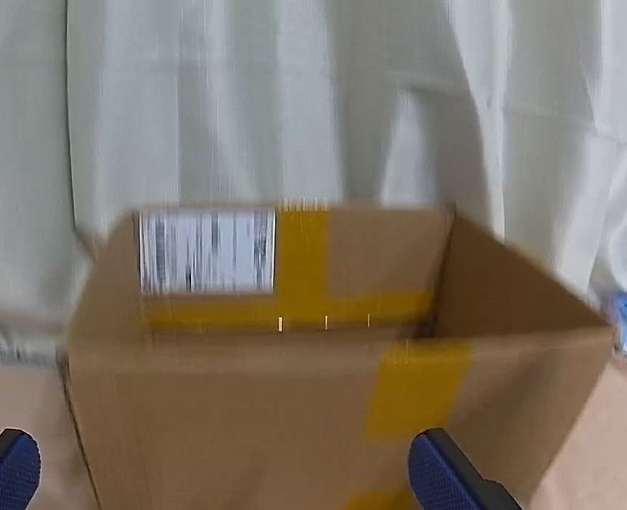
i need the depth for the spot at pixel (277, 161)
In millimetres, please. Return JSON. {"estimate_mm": 429}
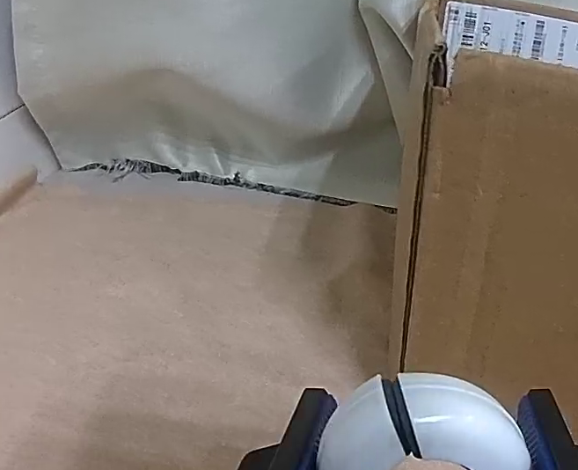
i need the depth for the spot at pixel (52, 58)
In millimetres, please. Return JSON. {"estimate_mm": 361}
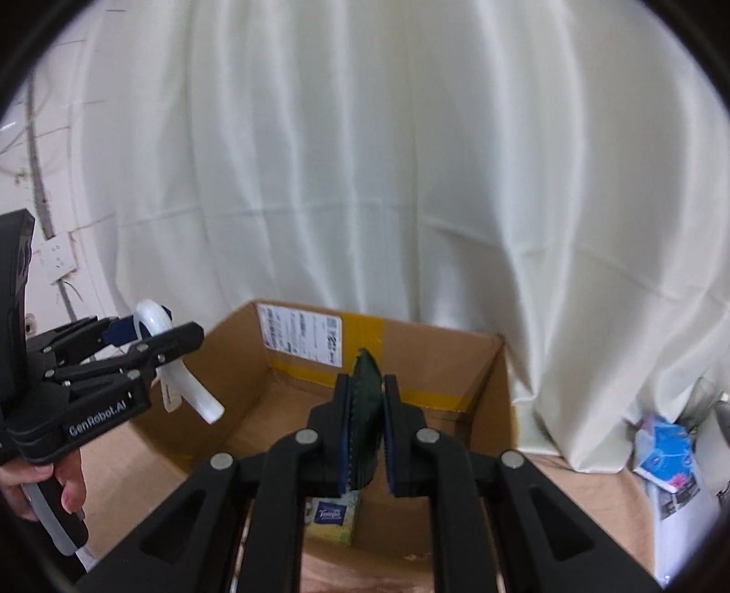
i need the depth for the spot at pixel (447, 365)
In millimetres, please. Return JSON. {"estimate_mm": 324}
